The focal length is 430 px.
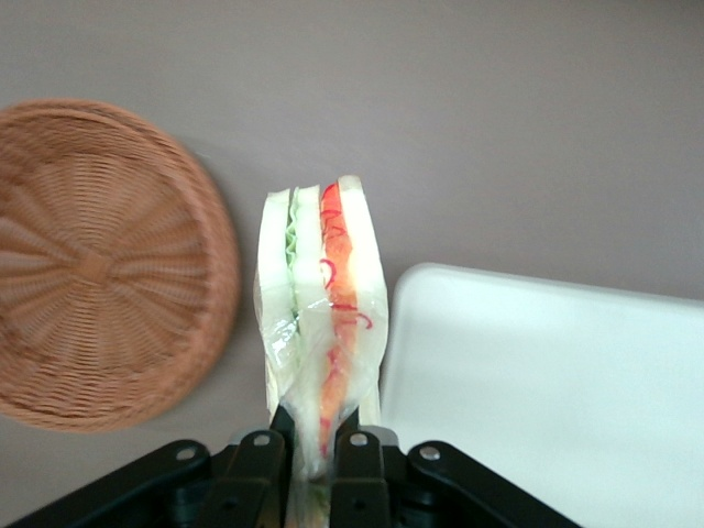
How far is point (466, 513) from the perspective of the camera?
92mm

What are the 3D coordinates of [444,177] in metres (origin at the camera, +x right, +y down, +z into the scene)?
(0.088, -0.091, 0.419)

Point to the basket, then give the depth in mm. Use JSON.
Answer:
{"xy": [99, 265], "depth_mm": 408}

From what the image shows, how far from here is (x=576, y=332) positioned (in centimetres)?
43.0

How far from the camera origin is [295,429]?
0.129 metres

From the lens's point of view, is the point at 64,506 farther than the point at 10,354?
No

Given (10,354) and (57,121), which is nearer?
(57,121)

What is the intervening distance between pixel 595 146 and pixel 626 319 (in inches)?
6.94

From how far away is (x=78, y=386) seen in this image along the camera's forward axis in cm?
40.8

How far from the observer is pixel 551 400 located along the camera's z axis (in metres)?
0.435

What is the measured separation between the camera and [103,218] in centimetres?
40.4

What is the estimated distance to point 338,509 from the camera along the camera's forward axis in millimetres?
84

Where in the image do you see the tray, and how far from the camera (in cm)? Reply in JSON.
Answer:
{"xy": [550, 374], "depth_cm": 43.3}

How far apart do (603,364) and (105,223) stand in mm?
512

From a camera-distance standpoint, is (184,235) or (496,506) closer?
(496,506)

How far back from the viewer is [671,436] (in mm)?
439

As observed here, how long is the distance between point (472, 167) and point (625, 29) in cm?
19.6

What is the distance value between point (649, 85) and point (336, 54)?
306mm

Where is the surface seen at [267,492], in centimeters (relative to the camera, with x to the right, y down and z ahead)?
(-1.9, 4.8, 9.2)
